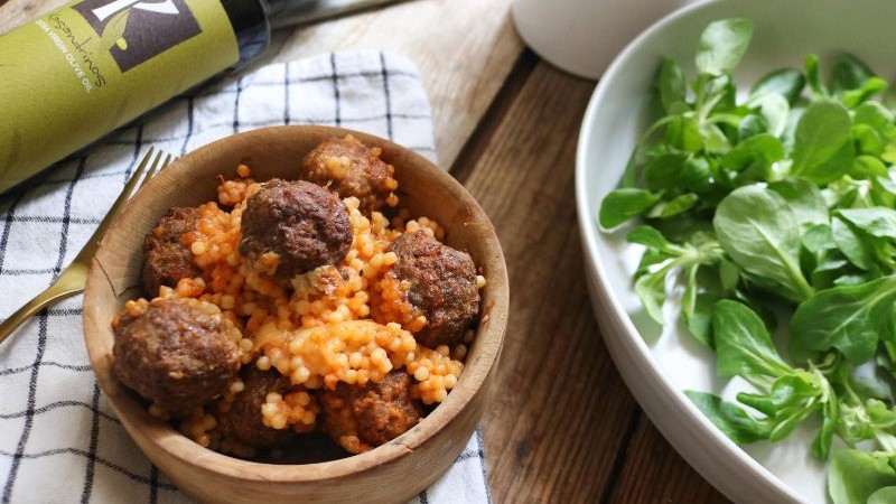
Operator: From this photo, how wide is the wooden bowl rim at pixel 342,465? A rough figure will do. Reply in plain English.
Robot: My estimate is 14 centimetres.
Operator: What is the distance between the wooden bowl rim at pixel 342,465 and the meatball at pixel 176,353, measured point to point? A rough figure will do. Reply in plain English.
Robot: approx 7 centimetres
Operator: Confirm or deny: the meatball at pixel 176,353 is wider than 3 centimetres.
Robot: yes
